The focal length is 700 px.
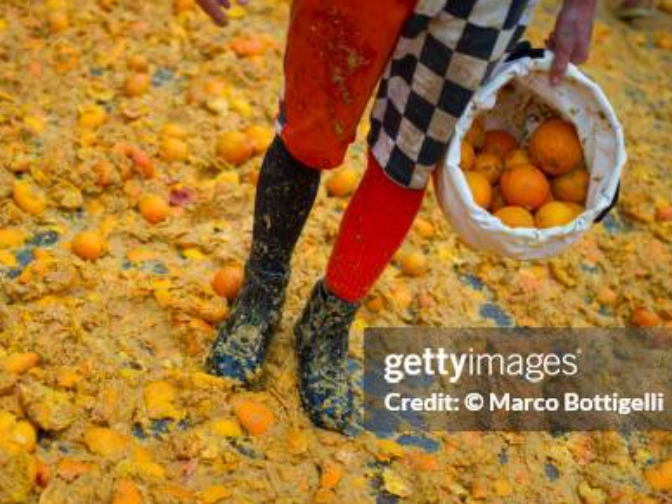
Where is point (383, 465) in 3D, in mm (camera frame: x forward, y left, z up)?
(1925, -127, -579)

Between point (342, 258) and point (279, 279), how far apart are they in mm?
243

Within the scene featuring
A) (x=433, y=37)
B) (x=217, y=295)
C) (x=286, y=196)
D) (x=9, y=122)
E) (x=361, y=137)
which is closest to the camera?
(x=433, y=37)

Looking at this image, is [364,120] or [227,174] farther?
[364,120]

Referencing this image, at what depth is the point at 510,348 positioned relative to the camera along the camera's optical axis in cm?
241

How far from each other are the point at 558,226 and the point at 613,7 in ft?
13.7

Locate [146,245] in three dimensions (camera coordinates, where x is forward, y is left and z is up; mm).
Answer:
(2348, 646, 24)

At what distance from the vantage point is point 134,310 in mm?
2087

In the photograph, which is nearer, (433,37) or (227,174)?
(433,37)

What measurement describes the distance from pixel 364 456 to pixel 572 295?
1.16 m

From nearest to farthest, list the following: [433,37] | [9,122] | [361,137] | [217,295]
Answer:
[433,37], [217,295], [9,122], [361,137]

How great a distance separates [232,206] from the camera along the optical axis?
2.55 metres

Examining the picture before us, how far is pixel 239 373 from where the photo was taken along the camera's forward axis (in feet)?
6.32

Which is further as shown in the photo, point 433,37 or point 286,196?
point 286,196

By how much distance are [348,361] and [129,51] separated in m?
1.86

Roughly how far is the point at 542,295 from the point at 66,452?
173 centimetres

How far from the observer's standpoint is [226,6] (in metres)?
1.53

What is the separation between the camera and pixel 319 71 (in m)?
1.50

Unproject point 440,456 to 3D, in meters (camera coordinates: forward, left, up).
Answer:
(2.01, -0.29, -0.58)

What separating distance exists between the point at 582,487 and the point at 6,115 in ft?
7.73

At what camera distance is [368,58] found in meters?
1.45

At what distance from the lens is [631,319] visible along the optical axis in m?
2.65

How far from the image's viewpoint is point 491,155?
1683 mm
